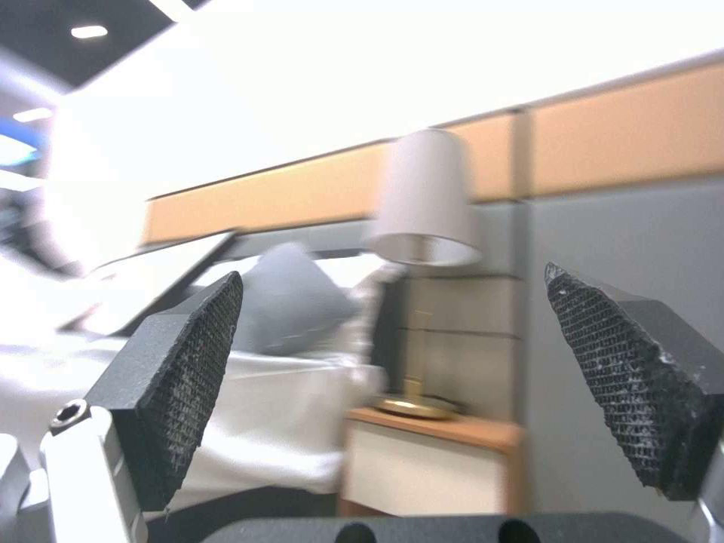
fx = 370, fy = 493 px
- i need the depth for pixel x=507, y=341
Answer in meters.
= 1.013
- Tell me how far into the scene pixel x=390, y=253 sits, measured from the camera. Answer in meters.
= 1.112
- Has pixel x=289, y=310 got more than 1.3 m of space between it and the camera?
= nope
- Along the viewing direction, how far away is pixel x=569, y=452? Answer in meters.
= 0.899
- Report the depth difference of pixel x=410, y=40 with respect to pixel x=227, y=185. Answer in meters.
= -0.450
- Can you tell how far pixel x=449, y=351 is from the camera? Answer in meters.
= 1.101
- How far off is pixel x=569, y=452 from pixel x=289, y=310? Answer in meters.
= 0.746
